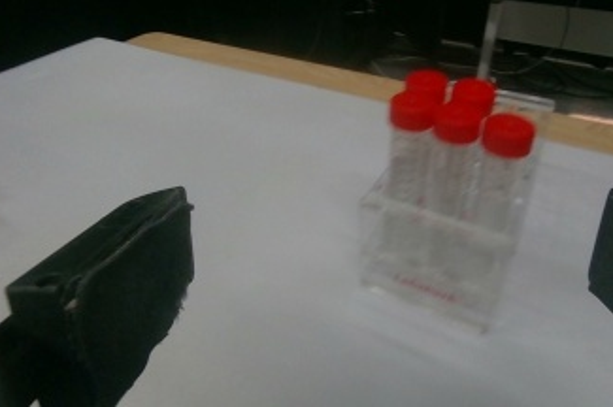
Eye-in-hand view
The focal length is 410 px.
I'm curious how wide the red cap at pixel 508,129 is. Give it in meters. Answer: Around 0.02 m.
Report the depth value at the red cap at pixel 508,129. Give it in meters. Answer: Around 0.17 m.
